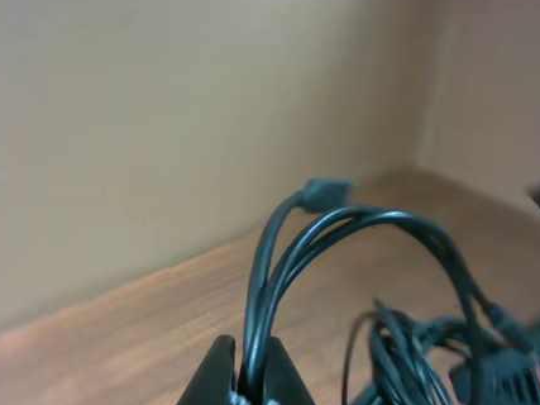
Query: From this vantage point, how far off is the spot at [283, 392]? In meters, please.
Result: 0.066 m
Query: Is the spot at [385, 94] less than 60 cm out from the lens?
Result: No
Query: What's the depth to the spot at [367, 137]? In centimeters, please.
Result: 91.1 cm
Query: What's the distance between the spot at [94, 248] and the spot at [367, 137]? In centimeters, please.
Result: 60.2 cm
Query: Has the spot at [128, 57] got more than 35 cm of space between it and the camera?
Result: Yes
